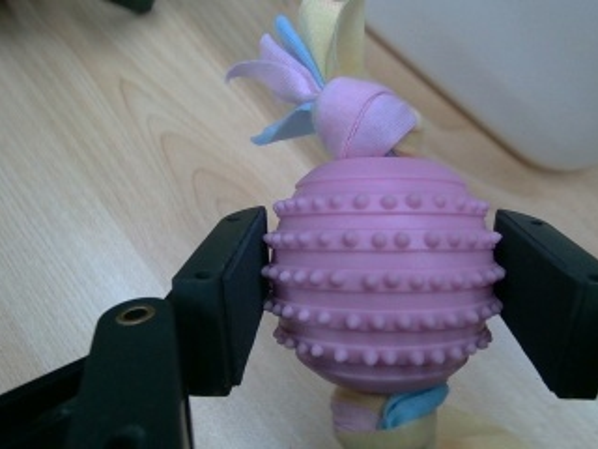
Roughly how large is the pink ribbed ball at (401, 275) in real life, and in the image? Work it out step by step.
Real size ≈ 5.1 cm
Edge pixels: (264, 275), (503, 275)
Apparent size = 503 − 264 = 239 px
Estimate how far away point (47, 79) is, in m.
0.229
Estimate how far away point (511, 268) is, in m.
0.089
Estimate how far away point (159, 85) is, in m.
0.229
